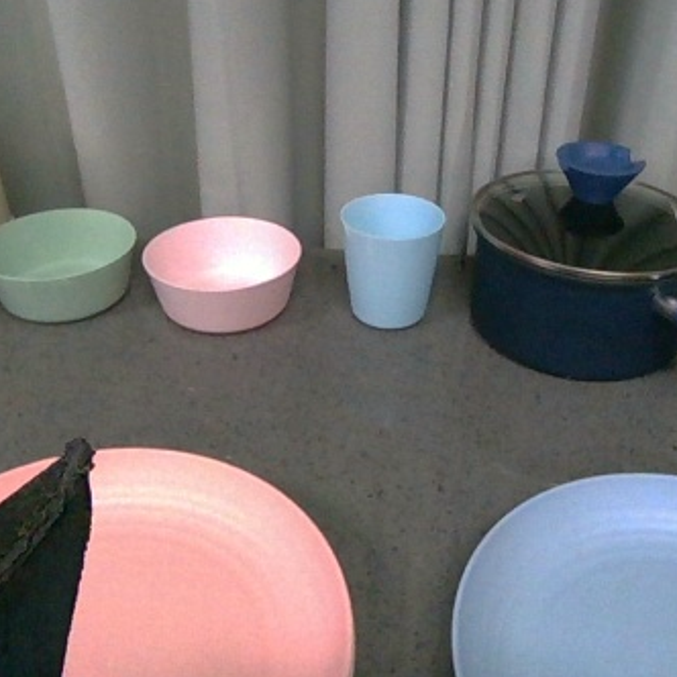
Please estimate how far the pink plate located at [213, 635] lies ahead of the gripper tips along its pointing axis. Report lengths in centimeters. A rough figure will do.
16 centimeters
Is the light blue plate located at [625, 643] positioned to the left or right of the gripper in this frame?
Right
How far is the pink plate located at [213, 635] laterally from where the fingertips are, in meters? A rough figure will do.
0.07 meters to the left
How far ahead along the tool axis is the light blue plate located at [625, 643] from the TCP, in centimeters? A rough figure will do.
17 centimeters
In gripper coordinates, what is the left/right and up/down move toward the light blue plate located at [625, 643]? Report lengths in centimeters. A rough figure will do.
12 centimeters to the right, 25 centimeters down
